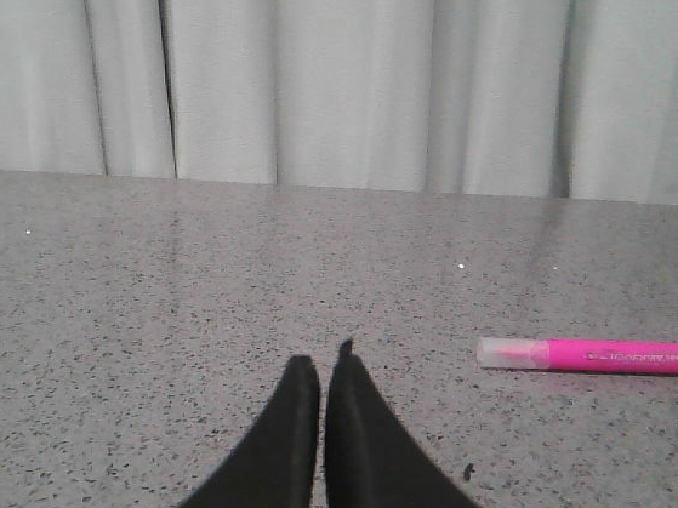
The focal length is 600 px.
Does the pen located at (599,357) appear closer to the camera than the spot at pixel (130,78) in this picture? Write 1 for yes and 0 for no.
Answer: 1
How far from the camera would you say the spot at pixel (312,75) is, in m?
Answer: about 0.617 m
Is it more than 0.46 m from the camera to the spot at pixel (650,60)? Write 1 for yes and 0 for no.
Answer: 1
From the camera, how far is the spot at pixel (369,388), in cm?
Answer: about 9.8 cm
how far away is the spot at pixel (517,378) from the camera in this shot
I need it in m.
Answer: about 0.313 m
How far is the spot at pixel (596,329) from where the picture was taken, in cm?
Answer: about 37.0 cm
